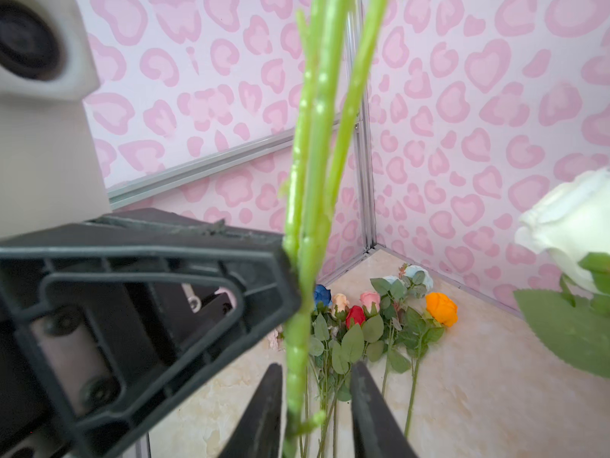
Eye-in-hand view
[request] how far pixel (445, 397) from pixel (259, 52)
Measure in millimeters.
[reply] 711
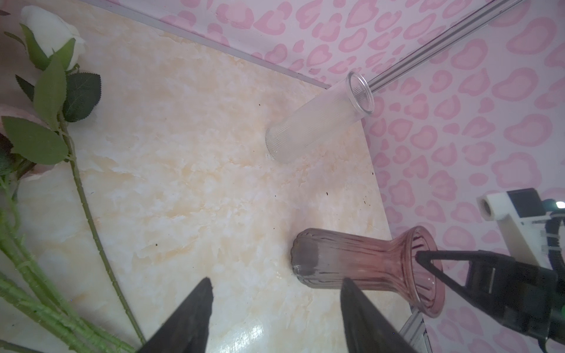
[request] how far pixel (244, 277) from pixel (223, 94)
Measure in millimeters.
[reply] 317
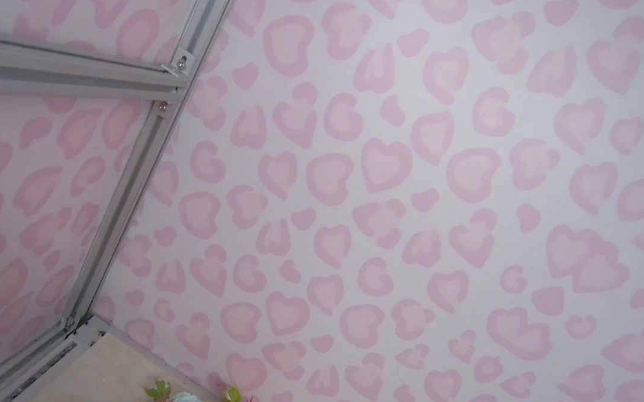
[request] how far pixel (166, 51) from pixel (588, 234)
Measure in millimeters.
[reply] 610
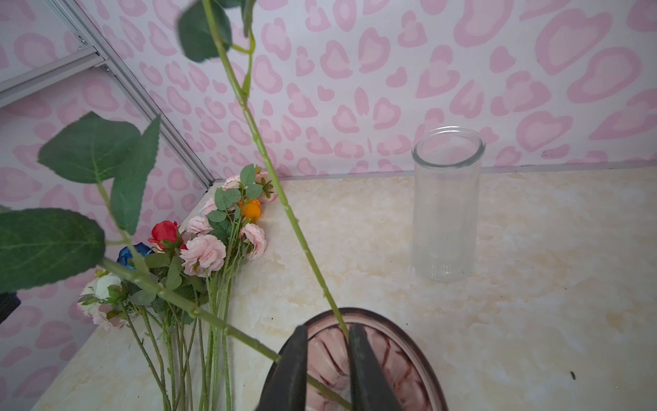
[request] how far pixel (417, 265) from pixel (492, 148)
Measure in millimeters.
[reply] 277
